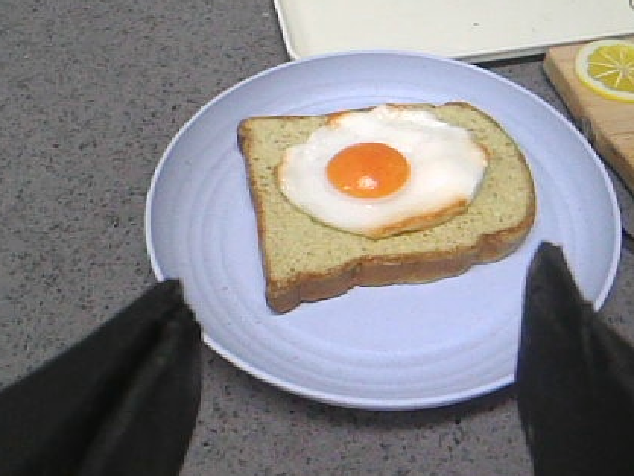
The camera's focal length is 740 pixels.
| farthest of point (x=251, y=95) and point (x=318, y=388) | point (x=251, y=95) |
| point (x=412, y=385) camera depth (metres) | 0.31 |
| distance from camera to point (x=332, y=151) (metres) | 0.37 |
| point (x=111, y=332) depth value (metres) | 0.10 |
| camera range to point (x=160, y=61) (metres) | 0.48 |
| point (x=616, y=46) depth (metres) | 0.44 |
| distance from point (x=160, y=61) to point (x=111, y=332) (metres) | 0.41 |
| measured distance point (x=616, y=46) to point (x=412, y=385) (metres) | 0.27 |
